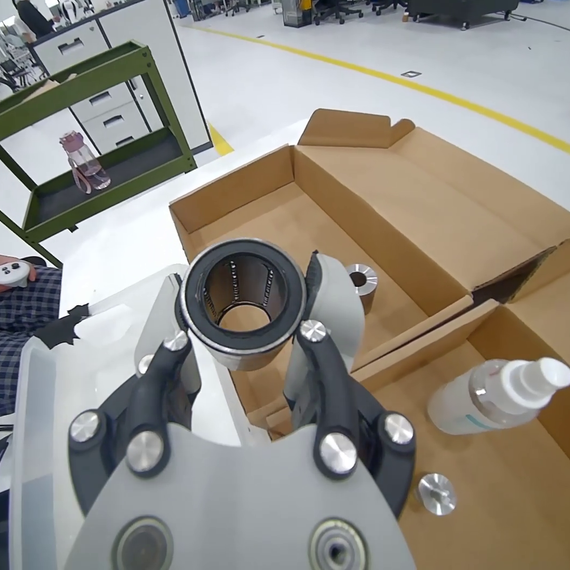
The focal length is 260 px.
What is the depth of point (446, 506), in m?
0.15
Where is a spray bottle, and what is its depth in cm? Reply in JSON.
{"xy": [489, 396], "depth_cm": 13.5}
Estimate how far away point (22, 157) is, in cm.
274.0
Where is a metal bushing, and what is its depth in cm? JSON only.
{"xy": [364, 280], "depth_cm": 26.0}
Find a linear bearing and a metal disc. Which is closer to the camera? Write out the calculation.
Linear bearing: pixel (244, 318), depth ~ 31.1 cm
Metal disc: pixel (435, 493), depth ~ 15.7 cm
Depths: 15.7 < 31.1
Answer: metal disc
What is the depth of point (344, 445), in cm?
5.7
